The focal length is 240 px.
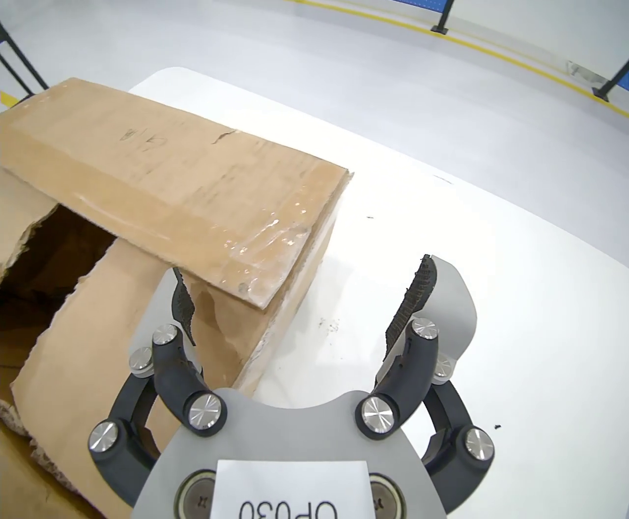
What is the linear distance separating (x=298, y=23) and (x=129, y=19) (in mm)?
1651

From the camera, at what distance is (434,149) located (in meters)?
1.27

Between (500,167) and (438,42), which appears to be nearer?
(500,167)

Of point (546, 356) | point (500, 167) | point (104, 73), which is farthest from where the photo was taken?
point (104, 73)

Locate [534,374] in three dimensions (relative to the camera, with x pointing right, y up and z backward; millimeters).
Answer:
(279, -149, -254)

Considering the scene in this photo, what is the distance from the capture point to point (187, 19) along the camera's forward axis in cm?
200.0

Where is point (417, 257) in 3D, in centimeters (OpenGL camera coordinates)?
(15.7, -1.0, -31.8)

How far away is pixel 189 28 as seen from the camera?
1927mm

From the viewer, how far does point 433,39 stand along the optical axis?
1.76 metres

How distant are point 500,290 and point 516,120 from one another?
1760 millimetres

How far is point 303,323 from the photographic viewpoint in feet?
0.92

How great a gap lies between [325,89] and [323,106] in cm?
17.4

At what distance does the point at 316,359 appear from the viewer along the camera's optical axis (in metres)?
0.26

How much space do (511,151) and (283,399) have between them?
1750mm

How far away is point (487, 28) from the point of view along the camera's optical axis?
65.47 inches

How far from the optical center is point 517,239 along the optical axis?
0.33 m

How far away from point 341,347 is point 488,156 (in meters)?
1.53

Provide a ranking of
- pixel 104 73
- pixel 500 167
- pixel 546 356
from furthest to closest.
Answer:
1. pixel 104 73
2. pixel 500 167
3. pixel 546 356

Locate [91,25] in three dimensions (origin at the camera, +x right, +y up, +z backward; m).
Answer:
(-2.065, 2.217, -2.043)

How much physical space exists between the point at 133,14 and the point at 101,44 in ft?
2.00

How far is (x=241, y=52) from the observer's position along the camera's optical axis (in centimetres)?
172.4

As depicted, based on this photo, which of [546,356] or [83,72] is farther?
[83,72]
